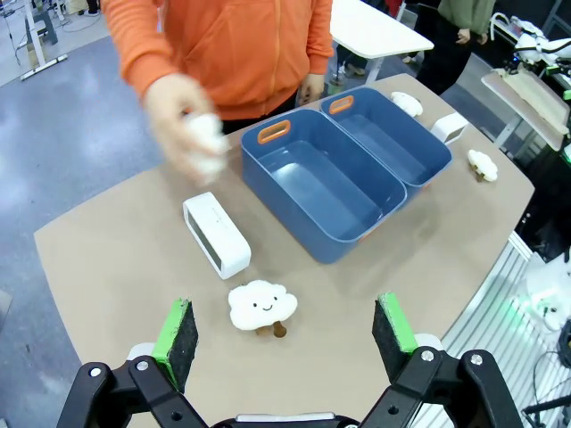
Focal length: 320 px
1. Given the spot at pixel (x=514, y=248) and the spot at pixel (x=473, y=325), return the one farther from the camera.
the spot at pixel (x=514, y=248)
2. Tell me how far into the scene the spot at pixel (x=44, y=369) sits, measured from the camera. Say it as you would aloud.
forty-one inches
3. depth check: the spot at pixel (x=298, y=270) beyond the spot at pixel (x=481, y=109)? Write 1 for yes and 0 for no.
0
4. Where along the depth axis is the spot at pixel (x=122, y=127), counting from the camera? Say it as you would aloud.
seventy-three inches
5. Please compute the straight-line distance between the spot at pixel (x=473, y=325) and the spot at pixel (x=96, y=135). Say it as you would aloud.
eighty-five inches
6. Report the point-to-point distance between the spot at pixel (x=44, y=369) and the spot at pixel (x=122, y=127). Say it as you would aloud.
sixty inches
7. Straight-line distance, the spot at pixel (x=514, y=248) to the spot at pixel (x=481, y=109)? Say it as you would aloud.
one hundred five inches
